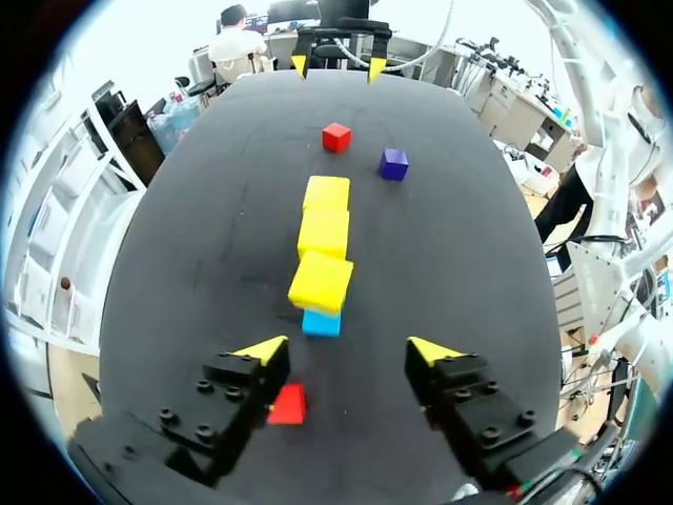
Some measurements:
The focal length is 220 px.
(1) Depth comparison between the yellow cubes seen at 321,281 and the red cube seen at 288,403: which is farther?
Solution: the red cube
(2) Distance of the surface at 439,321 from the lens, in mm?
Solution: 210 millimeters
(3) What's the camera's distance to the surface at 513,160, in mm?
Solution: 1350 millimeters
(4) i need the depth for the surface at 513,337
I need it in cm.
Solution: 20.4 centimeters
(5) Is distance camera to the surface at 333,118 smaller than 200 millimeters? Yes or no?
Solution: no
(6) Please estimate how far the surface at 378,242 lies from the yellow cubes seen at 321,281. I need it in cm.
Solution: 13.2 centimeters
